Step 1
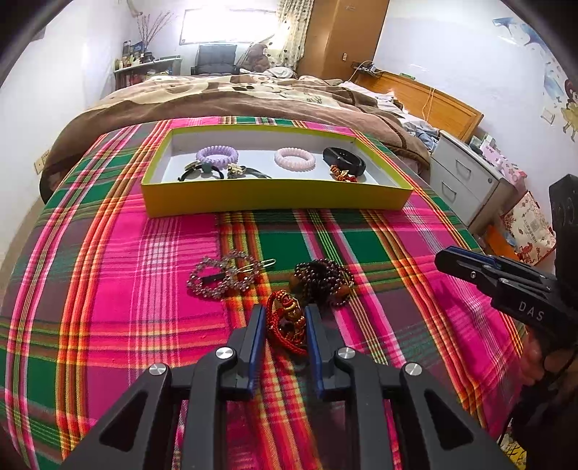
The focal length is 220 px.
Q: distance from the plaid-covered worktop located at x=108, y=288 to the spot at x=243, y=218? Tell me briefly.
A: They're about 12.4 cm apart.
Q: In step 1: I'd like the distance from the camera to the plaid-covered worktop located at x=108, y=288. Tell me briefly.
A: It's 11.7 cm away.
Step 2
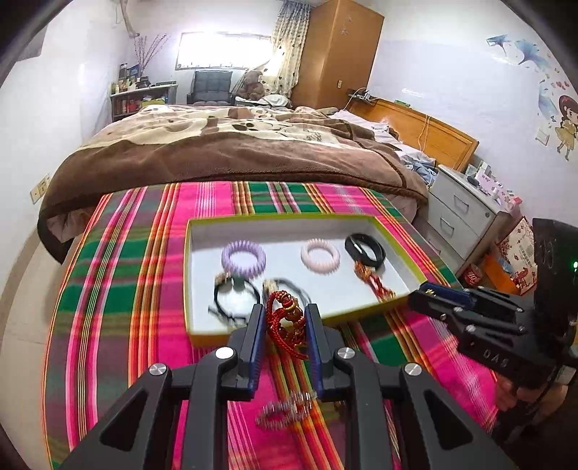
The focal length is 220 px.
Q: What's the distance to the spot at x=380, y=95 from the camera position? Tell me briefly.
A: Its depth is about 166.0 cm.
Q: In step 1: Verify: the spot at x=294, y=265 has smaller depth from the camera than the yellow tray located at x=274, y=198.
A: yes
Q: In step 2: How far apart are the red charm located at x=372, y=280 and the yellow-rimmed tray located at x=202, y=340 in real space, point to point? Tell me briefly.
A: 21.0 cm
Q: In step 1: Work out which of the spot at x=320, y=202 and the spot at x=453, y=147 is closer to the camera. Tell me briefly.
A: I'd say the spot at x=320, y=202.
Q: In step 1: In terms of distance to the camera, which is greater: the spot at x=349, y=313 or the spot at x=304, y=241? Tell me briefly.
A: The farther one is the spot at x=304, y=241.
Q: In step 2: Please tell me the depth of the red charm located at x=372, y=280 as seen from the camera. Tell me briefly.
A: It's 26.7 cm away.
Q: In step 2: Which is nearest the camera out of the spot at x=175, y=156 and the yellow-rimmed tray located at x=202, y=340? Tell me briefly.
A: Pretty sure it's the yellow-rimmed tray located at x=202, y=340.
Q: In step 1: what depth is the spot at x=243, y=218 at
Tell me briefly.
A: About 18.6 cm from the camera.
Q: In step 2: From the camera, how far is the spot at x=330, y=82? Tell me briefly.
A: Looks like 174.1 cm.
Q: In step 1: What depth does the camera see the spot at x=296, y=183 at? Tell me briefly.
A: 18.0 cm or so.
